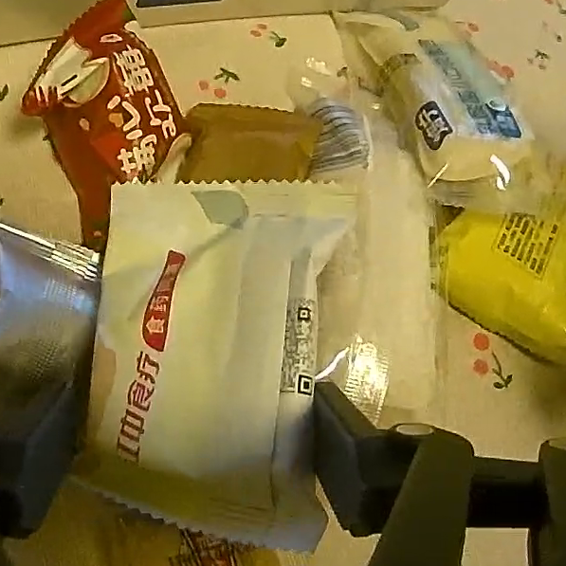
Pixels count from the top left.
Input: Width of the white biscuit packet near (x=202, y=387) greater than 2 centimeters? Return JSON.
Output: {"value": true}
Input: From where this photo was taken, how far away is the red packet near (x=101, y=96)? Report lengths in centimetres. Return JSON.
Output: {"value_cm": 18.6}
